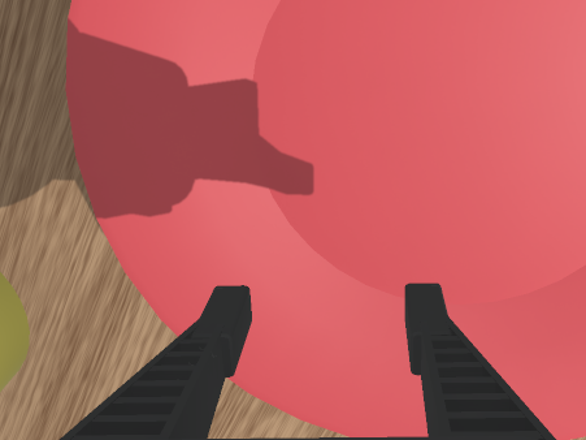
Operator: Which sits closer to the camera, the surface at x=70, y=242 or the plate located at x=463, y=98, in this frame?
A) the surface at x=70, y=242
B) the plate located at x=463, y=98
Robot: B
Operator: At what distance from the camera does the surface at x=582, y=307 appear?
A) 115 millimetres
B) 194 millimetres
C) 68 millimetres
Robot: B
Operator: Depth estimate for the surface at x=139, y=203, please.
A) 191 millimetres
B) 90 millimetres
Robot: A
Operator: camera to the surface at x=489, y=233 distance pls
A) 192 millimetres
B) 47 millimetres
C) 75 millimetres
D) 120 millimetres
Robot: A
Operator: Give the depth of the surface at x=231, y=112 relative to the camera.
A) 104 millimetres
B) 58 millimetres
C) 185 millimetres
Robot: C
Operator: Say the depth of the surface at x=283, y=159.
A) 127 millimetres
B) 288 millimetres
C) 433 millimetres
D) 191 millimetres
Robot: D
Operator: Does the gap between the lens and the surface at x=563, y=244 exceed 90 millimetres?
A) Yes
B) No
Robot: A
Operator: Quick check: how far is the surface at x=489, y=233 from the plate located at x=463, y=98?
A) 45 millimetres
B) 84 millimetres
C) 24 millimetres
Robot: A
